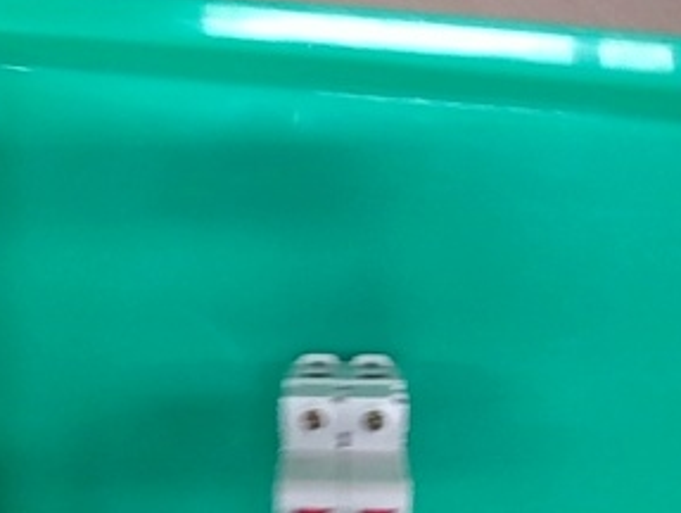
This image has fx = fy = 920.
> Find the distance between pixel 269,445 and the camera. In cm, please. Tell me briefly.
Pixel 269,445 lies at roughly 31.3 centimetres from the camera.
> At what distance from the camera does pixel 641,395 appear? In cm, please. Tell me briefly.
The camera sees pixel 641,395 at a depth of 30.9 centimetres.
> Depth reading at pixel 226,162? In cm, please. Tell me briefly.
The estimated depth of pixel 226,162 from the camera is 29.5 centimetres.
